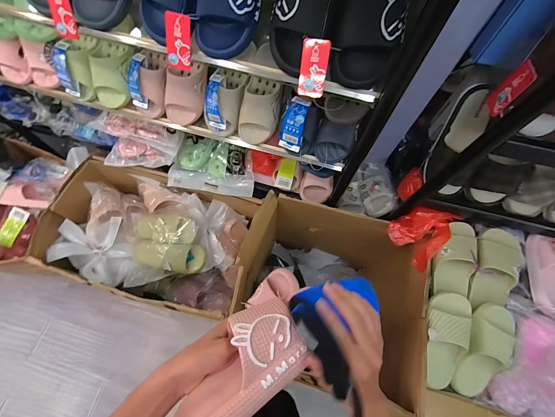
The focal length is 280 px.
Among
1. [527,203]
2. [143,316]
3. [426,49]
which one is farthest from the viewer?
[143,316]

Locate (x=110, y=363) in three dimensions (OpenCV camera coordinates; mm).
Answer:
(-888, 824, 1487)

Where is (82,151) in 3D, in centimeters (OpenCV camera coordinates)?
(-78.9, -23.0, 113.5)

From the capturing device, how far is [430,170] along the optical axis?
71.1 centimetres

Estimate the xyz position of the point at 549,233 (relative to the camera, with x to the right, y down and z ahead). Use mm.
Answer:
(734, 68, 756)

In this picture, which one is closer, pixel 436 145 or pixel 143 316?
pixel 436 145

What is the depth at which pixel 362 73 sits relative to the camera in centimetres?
50.4

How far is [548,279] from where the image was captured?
2.326 ft

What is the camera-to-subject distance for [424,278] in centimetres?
76.0

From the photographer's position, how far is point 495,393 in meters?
0.683

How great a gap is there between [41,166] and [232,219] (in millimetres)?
834

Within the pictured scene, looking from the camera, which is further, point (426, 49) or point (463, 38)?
point (463, 38)

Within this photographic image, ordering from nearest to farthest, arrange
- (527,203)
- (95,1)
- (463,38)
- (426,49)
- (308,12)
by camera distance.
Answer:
(426,49)
(308,12)
(95,1)
(463,38)
(527,203)

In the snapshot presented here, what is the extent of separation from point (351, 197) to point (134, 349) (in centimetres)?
143.9

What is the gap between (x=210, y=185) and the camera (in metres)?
0.985

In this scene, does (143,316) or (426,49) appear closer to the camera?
(426,49)

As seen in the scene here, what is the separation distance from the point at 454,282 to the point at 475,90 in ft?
1.541

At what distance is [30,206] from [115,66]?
2.288ft

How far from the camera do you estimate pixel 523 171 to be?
2.086ft

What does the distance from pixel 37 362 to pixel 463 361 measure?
1.874 metres

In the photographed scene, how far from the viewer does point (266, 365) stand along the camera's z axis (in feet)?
1.083

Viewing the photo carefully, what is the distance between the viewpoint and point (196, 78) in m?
0.741

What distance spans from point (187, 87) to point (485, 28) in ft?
2.248
